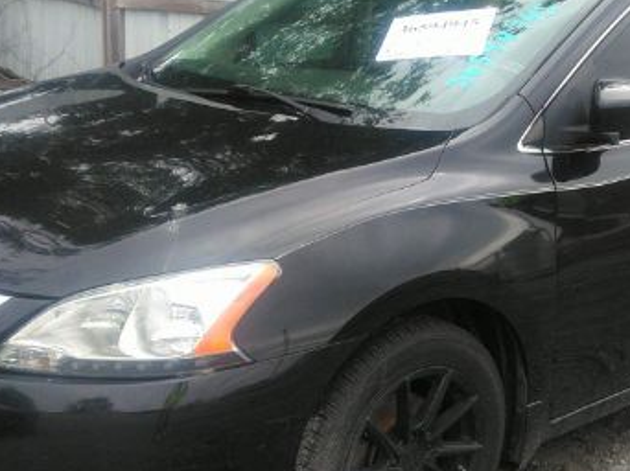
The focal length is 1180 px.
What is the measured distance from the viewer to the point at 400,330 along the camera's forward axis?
2.96 meters

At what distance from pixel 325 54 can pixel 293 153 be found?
789mm

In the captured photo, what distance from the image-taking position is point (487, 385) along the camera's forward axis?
319cm

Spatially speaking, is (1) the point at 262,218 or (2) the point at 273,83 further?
(2) the point at 273,83

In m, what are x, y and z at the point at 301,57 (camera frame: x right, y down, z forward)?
(-0.04, -0.56, 3.84)

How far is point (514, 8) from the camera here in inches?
143

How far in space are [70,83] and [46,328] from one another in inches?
67.4

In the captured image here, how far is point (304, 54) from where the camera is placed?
152 inches

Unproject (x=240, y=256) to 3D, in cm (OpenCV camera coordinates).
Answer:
(-17, 5, 269)

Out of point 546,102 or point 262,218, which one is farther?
point 546,102

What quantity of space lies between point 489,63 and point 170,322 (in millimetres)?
1358

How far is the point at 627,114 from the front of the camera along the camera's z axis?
3.19 m

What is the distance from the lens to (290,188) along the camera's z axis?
9.51 feet

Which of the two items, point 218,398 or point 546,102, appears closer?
point 218,398

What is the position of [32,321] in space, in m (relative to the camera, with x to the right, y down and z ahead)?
(-0.61, 0.19, 2.60)

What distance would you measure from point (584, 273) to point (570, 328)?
0.54ft

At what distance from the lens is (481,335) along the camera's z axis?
324 centimetres

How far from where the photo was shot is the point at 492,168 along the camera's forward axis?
10.3 feet

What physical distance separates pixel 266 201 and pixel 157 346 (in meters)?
0.47

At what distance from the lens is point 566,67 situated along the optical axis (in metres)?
3.35

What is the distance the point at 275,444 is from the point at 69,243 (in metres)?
0.65
